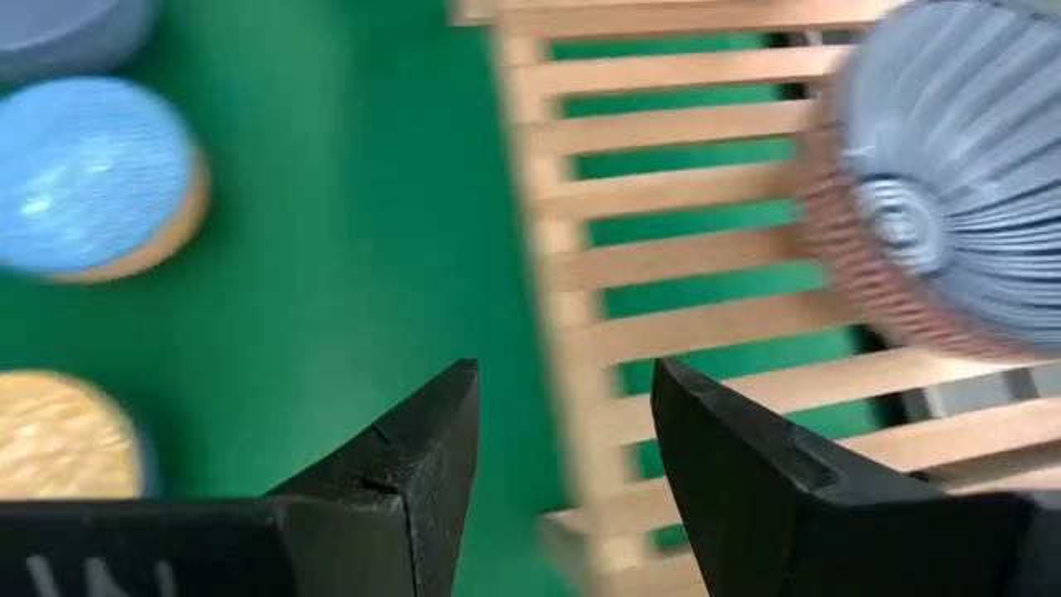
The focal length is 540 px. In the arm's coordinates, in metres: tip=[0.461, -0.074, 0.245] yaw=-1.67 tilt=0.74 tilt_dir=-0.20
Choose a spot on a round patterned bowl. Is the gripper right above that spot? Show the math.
Round patterned bowl: pixel (101, 165)
Where the gripper would land: (508, 472)
Gap right in the picture ≈ -0.244 m
Gap up in the picture ≈ 0.163 m
Picture right, in the arm's axes = (cos(yaw), sin(yaw)) = (cos(-1.67), sin(-1.67)) = (-0.099, -0.995)
Picture up, in the arm's axes = (-sin(yaw), cos(yaw)) = (0.995, -0.099)
Move = gap right * picture right + gap up * picture up = -0.244 * (-0.099, -0.995) + 0.163 * (0.995, -0.099) = (0.186, 0.227) m
New position = tip + move = (0.461, -0.074) + (0.186, 0.227) = (0.647, 0.153) m
Length of the move = sqrt(0.186^2 + 0.227^2) = 0.293 m
Lined up (within 0.02 m)? 0.293 >= 0.02, so no
